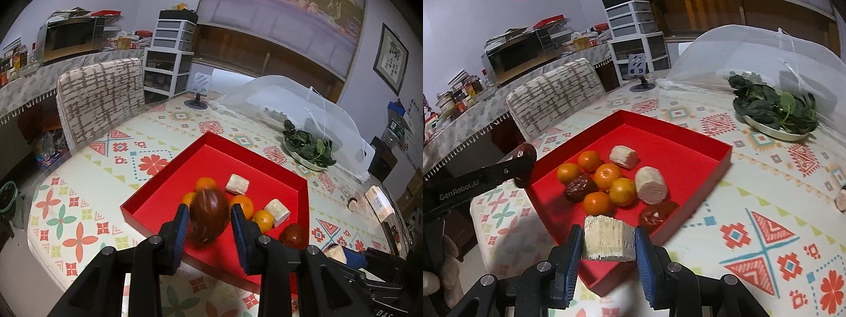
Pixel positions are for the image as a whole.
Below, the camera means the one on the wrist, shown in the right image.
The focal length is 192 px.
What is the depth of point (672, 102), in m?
0.41
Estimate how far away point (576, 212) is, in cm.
24.5
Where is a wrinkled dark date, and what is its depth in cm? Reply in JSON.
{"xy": [579, 186], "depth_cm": 24.7}
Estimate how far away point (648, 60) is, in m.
1.22
